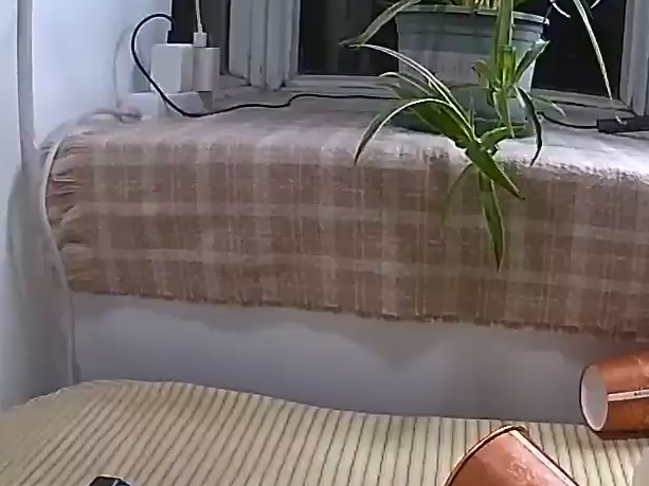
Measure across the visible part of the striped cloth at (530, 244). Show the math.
Physical size ≈ 12.9 cm
Opposite edges: (524, 327), (538, 161)
Apparent size = √((538 - 524)² + (327 - 161)²) = 167 px
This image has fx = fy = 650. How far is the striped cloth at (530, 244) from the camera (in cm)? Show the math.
Distance from the camera = focal length × physical size / apparent size = 650 × 12.9 / 167 = 50.2 cm
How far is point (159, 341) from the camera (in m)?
0.536
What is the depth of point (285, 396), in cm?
54.5
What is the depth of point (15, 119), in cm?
46.4
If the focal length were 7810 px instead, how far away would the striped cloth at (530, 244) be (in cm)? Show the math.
Distance from the camera = focal length × physical size / apparent size = 7810 × 12.9 / 167 = 603.3 cm
